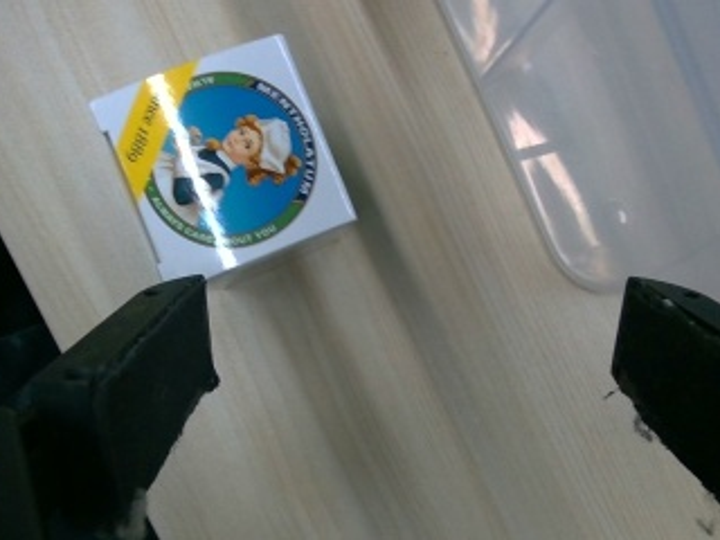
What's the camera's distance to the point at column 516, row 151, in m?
0.178 m
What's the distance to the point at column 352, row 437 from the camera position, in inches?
6.8 in
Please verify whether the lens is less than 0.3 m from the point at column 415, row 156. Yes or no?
yes
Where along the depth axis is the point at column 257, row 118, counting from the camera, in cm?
10.5 cm
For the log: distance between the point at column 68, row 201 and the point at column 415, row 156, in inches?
4.6 in
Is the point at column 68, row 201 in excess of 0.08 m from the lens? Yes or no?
yes
